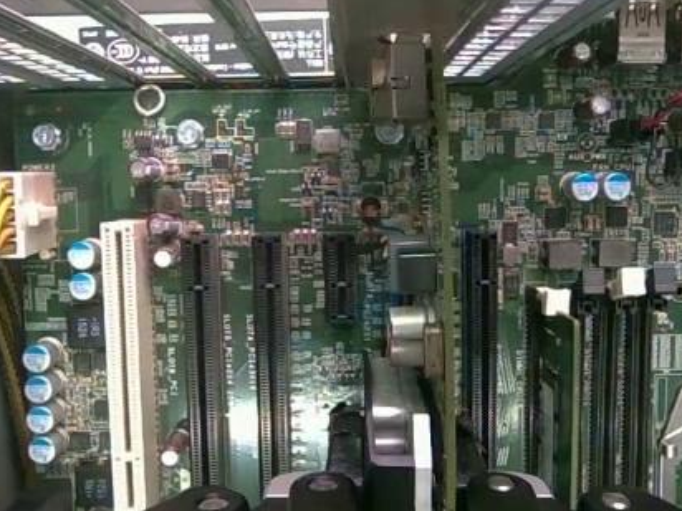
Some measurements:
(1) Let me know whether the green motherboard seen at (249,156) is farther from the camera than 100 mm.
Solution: yes
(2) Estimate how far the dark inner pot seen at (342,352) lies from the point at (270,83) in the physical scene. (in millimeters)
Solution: not visible
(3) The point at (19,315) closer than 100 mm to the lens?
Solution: no
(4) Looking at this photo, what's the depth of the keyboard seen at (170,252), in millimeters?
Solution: not in view
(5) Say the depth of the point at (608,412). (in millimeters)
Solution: 197
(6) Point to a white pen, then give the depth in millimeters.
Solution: white pen not found
